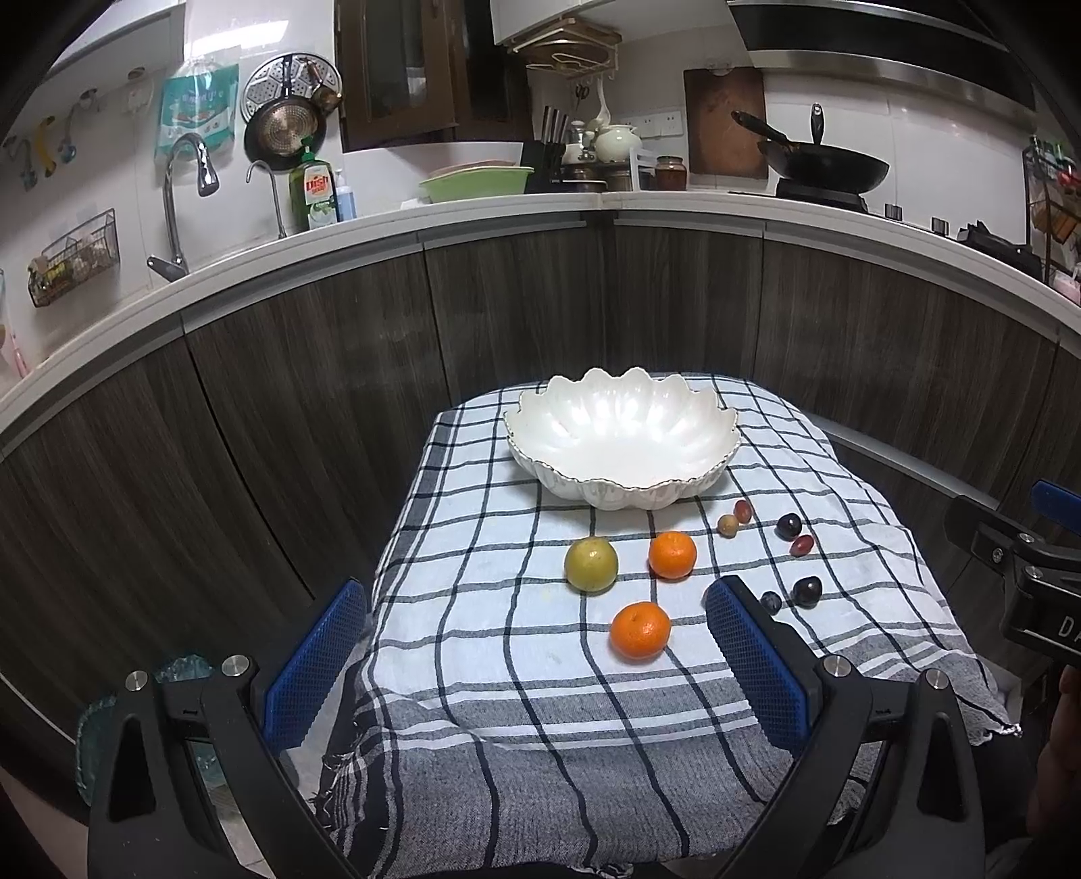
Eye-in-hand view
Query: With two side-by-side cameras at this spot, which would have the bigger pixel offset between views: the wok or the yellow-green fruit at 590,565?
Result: the yellow-green fruit
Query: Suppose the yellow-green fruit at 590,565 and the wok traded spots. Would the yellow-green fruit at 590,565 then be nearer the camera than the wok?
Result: no
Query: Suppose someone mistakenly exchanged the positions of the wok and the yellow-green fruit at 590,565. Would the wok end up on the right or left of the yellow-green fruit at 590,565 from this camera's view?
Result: left
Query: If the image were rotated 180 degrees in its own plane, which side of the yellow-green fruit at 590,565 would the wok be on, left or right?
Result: left
